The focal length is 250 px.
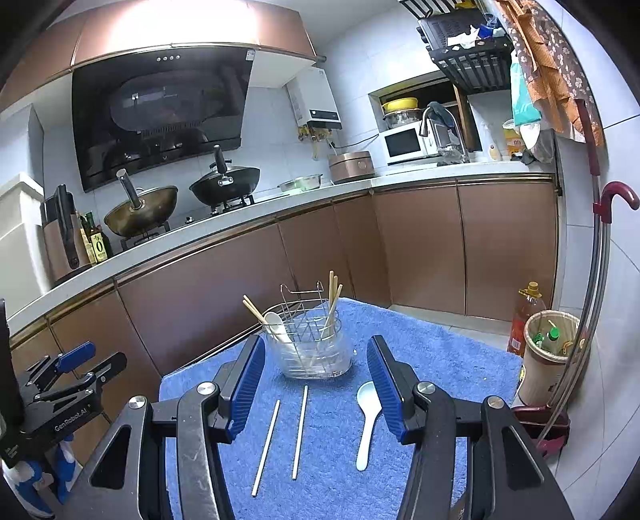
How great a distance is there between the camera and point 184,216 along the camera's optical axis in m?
1.106

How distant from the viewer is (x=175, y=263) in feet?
1.991

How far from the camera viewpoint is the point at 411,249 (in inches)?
45.69

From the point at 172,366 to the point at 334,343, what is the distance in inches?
20.71

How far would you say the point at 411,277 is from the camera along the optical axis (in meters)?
1.224

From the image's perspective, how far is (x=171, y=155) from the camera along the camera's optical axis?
963 mm

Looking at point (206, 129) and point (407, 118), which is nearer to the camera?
point (206, 129)

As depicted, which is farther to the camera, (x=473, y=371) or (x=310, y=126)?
(x=310, y=126)

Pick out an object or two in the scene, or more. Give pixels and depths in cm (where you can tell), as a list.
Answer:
- blue towel (439, 360): 39.3 cm
- pale blue spoon (367, 421): 31.1 cm
- bin (546, 356)
- wire rack (310, 343)
- oil bottle (521, 319): 69.6 cm
- white spoon (277, 325): 45.0 cm

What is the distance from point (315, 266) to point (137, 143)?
3.310 feet

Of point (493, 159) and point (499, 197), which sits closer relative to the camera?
point (499, 197)

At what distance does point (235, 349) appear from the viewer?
60.7cm

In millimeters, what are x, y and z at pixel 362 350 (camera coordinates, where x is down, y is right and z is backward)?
(150, 96, -490)

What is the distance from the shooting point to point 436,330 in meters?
0.472

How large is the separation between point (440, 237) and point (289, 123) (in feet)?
4.068

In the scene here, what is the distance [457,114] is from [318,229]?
1.333m

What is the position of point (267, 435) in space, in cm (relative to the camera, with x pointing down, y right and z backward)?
(25.0, -7.8, -33.0)

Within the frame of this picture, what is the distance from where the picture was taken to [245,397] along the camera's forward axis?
0.086 metres
